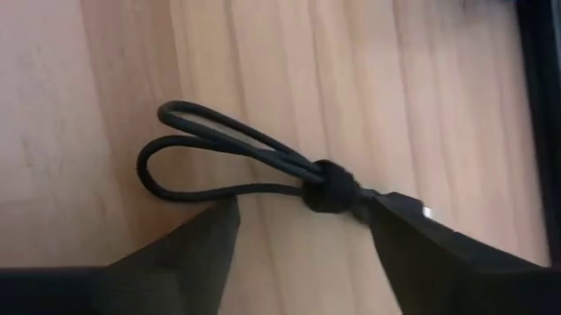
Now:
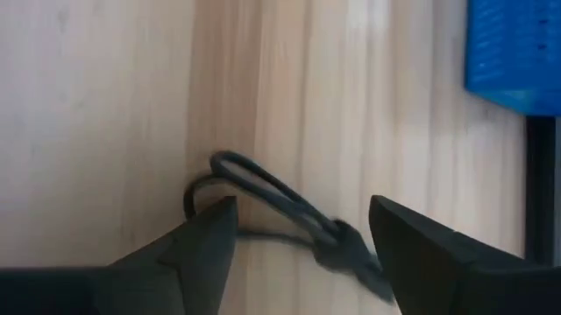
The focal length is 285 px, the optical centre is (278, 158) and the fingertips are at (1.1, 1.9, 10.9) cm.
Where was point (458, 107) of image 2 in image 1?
[429, 7]
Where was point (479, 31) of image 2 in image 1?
out of view
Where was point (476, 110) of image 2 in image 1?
[452, 7]
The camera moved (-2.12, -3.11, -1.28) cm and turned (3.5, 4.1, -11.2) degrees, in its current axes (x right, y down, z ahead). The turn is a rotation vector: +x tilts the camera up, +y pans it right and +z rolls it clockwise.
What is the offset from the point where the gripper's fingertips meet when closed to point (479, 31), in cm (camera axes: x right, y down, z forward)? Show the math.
Match in image 1: out of view, so can't triangulate
Estimated depth ~ 18.2 cm
Right of the camera ~ 13.0 cm
Down from the camera ~ -8.3 cm
Offset = (right, down, depth) - fingertips = (13.0, -8.3, 18.2) - (1.1, 1.9, 10.9) = (11.9, -10.2, 7.3) cm
Between the fingers? no
